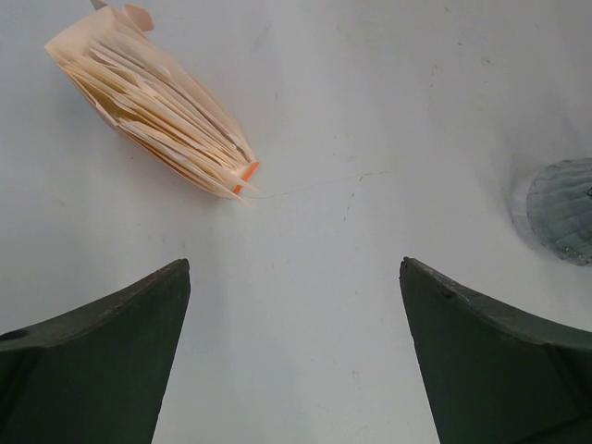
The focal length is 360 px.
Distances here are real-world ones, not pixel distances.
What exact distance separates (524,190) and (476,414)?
0.361 metres

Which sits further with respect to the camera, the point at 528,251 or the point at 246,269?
the point at 528,251

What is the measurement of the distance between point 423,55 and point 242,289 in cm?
33.1

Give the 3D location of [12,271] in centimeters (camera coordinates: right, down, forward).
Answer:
(-26.0, 4.2, 32.4)

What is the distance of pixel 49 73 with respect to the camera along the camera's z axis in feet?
1.224

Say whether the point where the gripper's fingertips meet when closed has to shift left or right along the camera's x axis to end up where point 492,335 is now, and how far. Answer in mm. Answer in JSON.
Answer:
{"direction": "right", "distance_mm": 45}

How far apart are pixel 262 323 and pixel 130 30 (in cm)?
25.9

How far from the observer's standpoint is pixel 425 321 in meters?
0.123

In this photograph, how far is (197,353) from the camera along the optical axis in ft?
1.044

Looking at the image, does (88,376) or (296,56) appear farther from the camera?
(296,56)

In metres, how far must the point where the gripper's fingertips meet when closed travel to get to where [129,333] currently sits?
0.070

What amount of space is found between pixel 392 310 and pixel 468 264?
91 millimetres

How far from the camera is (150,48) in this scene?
0.870ft

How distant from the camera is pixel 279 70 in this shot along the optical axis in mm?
394

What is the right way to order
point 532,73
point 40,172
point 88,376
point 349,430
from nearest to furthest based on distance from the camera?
point 88,376
point 349,430
point 40,172
point 532,73

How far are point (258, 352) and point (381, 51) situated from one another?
350mm

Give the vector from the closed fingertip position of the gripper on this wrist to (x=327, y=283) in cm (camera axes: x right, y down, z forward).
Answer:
(2.9, 3.8, 19.2)

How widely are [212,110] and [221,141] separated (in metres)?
0.030

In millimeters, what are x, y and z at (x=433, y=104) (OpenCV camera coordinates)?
(149, -134, 398)

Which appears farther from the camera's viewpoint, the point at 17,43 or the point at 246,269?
the point at 17,43

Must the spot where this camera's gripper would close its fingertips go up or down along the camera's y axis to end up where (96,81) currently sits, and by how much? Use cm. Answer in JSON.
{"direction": "up", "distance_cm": 11.8}

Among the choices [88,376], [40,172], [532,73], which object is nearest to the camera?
[88,376]

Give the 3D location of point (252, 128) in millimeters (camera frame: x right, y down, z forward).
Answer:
(-49, -100, 375)

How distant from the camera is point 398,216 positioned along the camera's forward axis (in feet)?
1.189

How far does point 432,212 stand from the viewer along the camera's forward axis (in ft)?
1.202

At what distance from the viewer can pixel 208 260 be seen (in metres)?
0.339

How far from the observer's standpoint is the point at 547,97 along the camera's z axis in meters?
0.411
